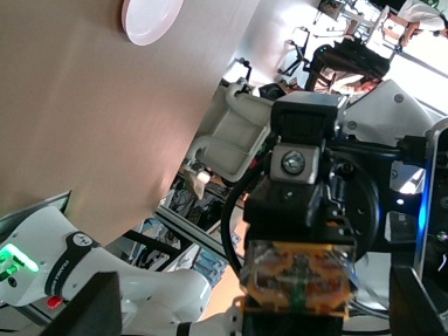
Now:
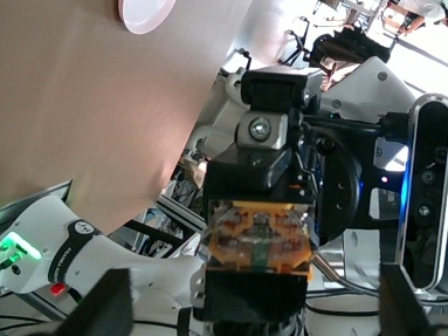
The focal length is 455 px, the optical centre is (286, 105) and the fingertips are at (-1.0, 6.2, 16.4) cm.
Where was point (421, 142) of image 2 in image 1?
[440, 166]
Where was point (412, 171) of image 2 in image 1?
[431, 196]
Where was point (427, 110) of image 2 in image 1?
[446, 135]
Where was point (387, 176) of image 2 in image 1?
[403, 198]
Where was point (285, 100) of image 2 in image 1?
[316, 131]
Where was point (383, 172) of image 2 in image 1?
[398, 195]
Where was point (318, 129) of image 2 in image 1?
[338, 154]
